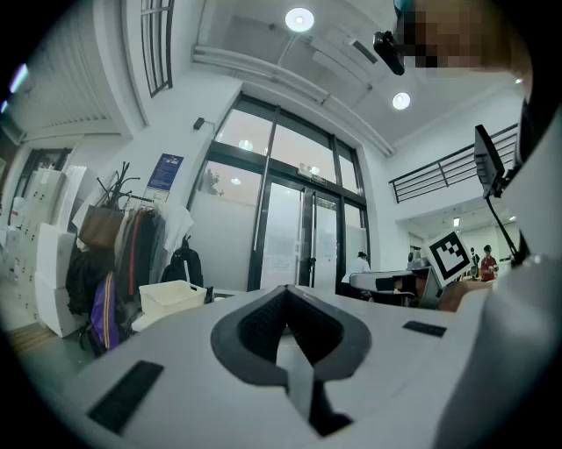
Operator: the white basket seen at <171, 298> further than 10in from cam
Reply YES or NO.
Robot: YES
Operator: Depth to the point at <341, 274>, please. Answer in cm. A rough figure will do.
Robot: 223cm, roughly.
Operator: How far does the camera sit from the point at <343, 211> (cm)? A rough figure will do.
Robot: Its depth is about 252cm.
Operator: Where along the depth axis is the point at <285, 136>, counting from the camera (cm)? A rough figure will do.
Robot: 243cm from the camera.
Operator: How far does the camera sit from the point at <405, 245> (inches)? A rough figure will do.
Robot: Somewhere near 128in.
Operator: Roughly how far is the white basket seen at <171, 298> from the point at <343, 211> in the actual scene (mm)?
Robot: Just about 2803mm.
